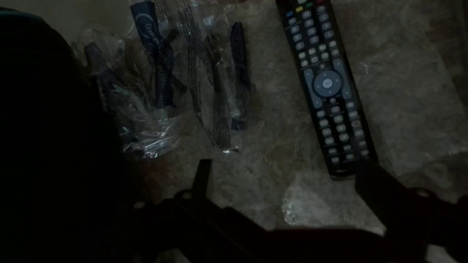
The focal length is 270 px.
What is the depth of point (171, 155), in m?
0.346
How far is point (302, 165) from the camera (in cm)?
30.1
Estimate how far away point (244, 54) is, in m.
0.295
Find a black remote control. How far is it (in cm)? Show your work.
Position in the image: (308, 15)
Edge pixels: (304, 91), (352, 77)
Apparent span = √((352 - 304)² + (91 - 77)²) = 50 px
Physical span ≈ 4.7 cm
Distance = focal length · physical span / apparent span = 270 · 4.7 / 50 = 25.4 cm
